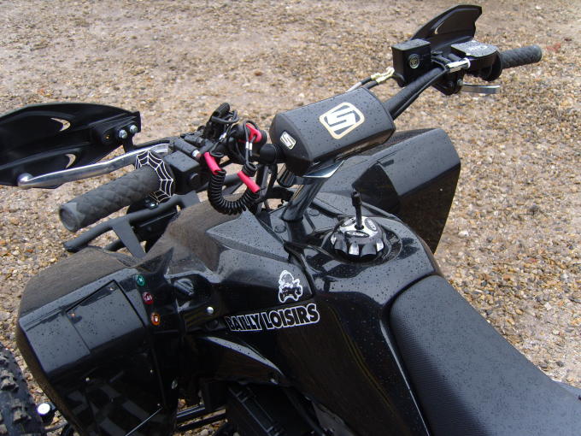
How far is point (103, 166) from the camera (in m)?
0.64
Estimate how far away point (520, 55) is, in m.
0.95
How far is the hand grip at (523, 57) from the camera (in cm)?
96.3
